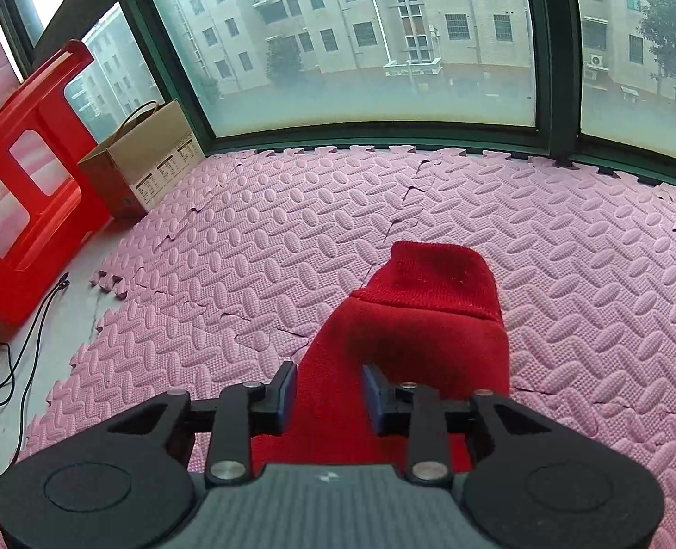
the spot at <427, 154> or the spot at <248, 86> farther away = The spot at <248, 86>.
more remote of the spot at <442, 178> and the spot at <372, 153> = The spot at <372, 153>.
less depth (the spot at <589, 378> vs the spot at <488, 42>) = The spot at <589, 378>.
